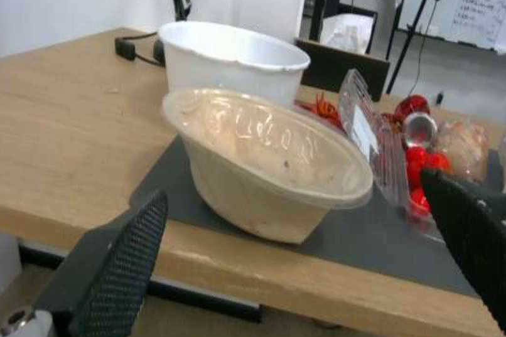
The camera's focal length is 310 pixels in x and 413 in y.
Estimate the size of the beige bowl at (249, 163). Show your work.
True size ≈ 13.6 cm
Opposite edges: (182, 137), (358, 205)
Size in the image = √((358 - 182)² + (205 - 137)²) = 189 px
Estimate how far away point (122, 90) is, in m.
0.478
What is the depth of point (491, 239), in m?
0.083
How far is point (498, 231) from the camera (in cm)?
8.1
